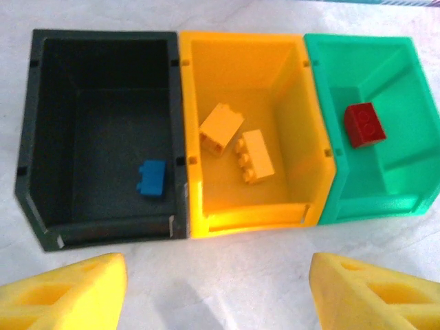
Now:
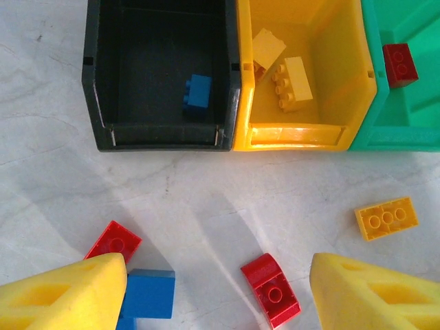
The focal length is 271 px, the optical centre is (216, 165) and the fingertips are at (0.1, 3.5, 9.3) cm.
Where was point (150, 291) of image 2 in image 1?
out of view
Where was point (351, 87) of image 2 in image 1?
[311, 164]
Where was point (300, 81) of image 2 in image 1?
[261, 156]
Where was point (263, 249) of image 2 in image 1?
out of view
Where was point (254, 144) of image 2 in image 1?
[212, 231]
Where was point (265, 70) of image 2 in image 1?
[223, 147]
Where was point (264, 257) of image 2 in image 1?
out of view
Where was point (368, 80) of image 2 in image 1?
[325, 160]
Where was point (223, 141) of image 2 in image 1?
[178, 232]
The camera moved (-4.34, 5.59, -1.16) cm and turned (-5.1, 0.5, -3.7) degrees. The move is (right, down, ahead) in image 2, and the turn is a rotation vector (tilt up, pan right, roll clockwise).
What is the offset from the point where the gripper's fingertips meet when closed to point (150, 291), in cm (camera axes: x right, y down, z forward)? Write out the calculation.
In image 1: out of view, so can't triangulate
Estimated depth ~ 21.8 cm
Right of the camera = (x - centre x) * depth / focal length = (150 - 216) * 21.8 / 271 = -5.3 cm
Down from the camera = (y - centre y) * depth / focal length = (291 - 165) * 21.8 / 271 = 10.1 cm
Offset = (right, down, depth) - fingertips = (-5.3, 10.1, 21.8) - (0.1, 3.5, 9.3) = (-5.4, 6.6, 12.5) cm
Would closing now pinch that exact spot? no
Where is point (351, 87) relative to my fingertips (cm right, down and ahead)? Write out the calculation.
In image 1: (311, 164)
Lens distortion: small
Corrected for the turn = (311, 164) rotated by (5.1, -0.5, 3.7) degrees = (309, 146)
Shift in y = 146 - 87 = 59 px
Pixels from centre = 146 - 165 = -19 px
Depth = (focal length * move down - pixels from centre * move ahead) / shift = (271 * 5.59 - (-19) * (-1.16)) / 59 = (1514.89 - 22.04) / 59 = 1492.85 / 59 = 25.3 cm
Right of the camera ~ 12.8 cm
Down from the camera ~ -7.4 cm
Offset = (right, down, depth) - fingertips = (12.8, -7.4, 25.3) - (0.1, 3.5, 9.3) = (12.7, -10.9, 16.0) cm
Would closing now pinch that exact spot? no
